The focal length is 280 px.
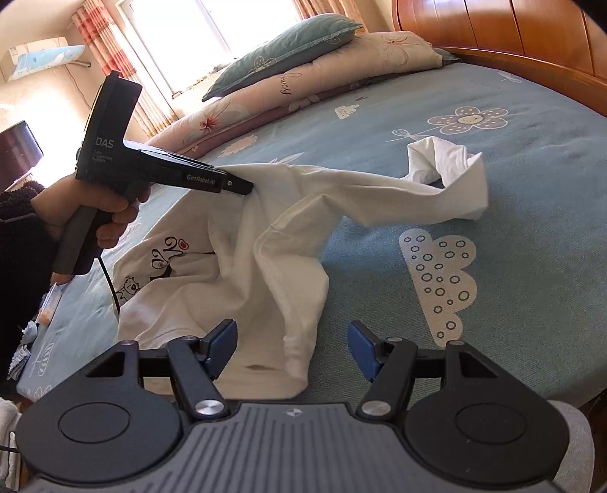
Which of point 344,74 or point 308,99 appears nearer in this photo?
point 344,74

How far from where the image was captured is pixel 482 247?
0.714 ft

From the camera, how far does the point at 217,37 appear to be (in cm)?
196.1

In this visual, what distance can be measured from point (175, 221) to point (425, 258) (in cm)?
25.2

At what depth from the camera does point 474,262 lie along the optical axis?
0.21m

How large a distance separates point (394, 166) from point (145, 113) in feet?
9.32

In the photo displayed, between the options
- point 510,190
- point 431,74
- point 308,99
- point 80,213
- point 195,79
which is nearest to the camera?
point 80,213

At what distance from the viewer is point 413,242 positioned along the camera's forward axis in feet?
0.87

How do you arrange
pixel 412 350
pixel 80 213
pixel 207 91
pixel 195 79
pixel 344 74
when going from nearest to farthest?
pixel 412 350, pixel 80 213, pixel 344 74, pixel 207 91, pixel 195 79

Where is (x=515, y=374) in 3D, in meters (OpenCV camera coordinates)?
(0.152, 0.078, 0.138)

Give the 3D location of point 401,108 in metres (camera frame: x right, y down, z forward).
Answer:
(0.246, -0.353, 0.552)

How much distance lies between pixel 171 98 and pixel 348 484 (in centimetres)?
307.1

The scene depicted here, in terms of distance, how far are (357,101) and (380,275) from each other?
0.67m

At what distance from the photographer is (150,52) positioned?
6.547 feet

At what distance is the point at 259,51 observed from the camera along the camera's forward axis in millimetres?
922

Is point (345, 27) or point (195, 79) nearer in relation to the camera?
point (345, 27)

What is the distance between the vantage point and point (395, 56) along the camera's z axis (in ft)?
2.47

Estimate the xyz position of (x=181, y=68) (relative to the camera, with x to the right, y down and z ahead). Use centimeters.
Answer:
(-111.3, -190.6, 216.0)

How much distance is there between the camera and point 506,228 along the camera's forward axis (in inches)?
8.44

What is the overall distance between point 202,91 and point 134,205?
267.8cm

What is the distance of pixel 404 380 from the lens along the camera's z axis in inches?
2.66

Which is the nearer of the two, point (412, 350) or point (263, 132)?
point (412, 350)

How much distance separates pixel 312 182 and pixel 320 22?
39.53 inches
